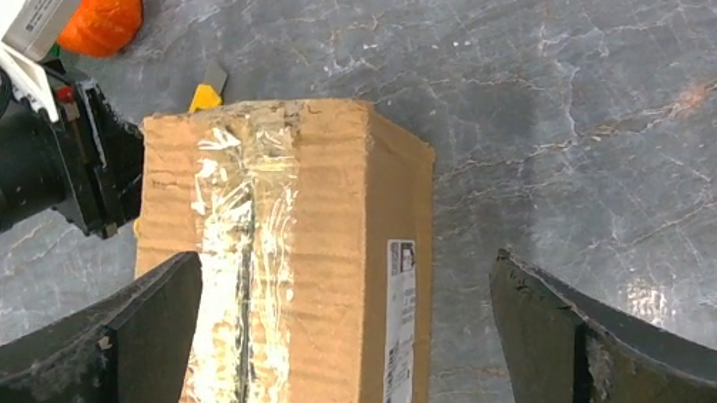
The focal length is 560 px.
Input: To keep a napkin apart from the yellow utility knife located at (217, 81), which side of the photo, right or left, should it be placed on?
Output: right
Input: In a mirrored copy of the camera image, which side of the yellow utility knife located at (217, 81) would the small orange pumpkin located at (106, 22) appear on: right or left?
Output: right
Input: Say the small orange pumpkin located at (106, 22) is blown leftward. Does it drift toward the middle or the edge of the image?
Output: the edge
